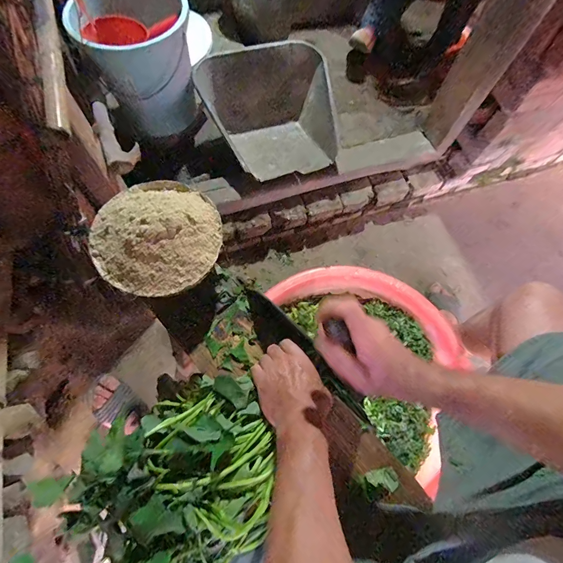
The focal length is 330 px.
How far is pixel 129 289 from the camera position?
0.472 meters

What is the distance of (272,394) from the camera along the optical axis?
1.389ft

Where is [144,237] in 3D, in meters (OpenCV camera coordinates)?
(-0.193, -0.062, 0.464)

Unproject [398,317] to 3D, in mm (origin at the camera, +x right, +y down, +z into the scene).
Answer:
(309, 95, 868)

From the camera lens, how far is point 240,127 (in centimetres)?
125.4

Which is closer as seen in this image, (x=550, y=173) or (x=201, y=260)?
(x=201, y=260)

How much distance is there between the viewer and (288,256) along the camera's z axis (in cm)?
110.1

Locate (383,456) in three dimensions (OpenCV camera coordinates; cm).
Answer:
(15.1, 25.8, 48.7)

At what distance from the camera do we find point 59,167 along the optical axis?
0.674m

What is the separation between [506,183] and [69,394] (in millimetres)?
1585

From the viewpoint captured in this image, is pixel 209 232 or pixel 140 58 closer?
pixel 209 232

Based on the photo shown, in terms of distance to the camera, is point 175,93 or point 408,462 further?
point 175,93

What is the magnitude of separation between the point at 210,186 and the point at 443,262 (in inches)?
32.12

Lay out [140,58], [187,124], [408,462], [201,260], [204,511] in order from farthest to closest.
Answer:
[187,124], [140,58], [408,462], [201,260], [204,511]

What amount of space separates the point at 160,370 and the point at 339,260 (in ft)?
2.222

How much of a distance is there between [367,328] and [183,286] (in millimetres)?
279

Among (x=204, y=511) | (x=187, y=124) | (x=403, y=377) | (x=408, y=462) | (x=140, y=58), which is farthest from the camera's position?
(x=187, y=124)

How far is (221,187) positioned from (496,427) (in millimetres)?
930

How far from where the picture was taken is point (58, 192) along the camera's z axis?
0.687 meters

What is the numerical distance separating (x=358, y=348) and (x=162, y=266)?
0.983ft

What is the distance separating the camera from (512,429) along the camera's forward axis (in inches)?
12.70

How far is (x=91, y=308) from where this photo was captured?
0.832 metres

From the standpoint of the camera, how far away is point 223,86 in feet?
3.868
